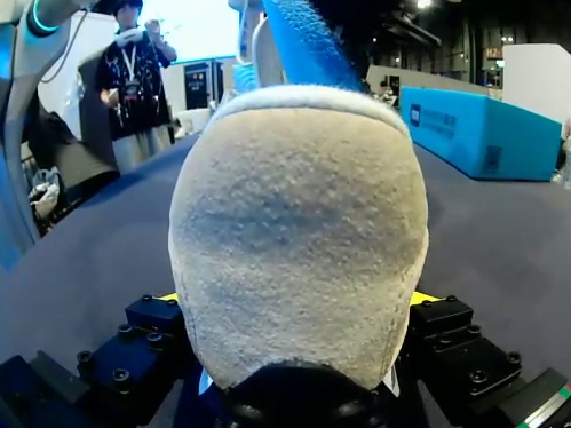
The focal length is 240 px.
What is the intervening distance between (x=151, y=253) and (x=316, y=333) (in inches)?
7.57

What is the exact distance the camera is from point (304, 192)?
4.5 centimetres

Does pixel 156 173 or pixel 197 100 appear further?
pixel 197 100

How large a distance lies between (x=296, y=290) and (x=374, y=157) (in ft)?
0.10

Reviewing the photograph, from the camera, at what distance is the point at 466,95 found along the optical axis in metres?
0.29

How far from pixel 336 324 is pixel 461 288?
148 mm

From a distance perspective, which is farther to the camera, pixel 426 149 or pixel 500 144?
pixel 426 149

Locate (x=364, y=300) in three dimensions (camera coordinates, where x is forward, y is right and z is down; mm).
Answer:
(49, 17, 20)

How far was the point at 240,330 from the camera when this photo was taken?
51 millimetres

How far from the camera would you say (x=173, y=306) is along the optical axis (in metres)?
0.09

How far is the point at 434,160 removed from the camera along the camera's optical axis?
0.39 meters

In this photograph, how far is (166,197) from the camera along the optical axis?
0.30m

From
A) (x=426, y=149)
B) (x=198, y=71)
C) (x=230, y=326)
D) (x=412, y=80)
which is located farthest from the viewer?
(x=412, y=80)

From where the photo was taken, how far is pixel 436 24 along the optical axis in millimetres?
4103

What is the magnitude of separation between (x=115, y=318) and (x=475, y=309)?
247mm

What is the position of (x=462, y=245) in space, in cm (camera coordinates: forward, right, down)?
(17.7, 16.2, 3.2)

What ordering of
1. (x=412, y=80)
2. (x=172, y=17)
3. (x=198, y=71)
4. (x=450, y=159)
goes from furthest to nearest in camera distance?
1. (x=412, y=80)
2. (x=198, y=71)
3. (x=172, y=17)
4. (x=450, y=159)

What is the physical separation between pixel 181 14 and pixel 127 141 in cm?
112.1

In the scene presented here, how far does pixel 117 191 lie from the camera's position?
325 mm

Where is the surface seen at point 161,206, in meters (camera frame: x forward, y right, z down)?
(0.273, -0.155, -0.007)

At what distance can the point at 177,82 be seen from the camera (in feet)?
12.32

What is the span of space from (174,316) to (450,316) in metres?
0.10

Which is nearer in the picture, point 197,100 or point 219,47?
point 219,47
